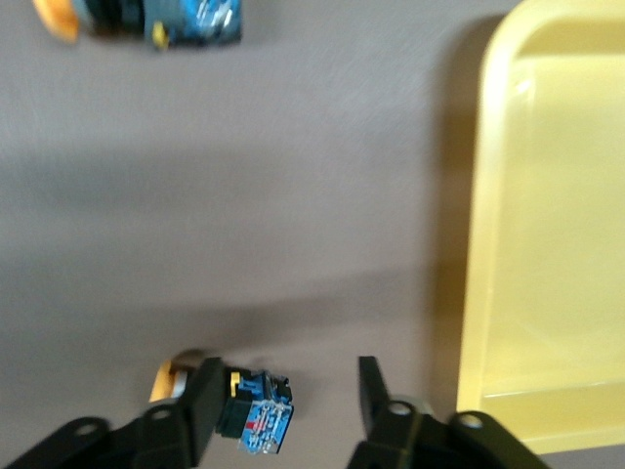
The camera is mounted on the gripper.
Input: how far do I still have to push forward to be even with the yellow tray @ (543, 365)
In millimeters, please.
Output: It's 89mm.
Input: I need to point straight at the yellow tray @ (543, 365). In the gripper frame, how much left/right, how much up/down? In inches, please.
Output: The gripper should go 6.7in to the right and 1.6in down.
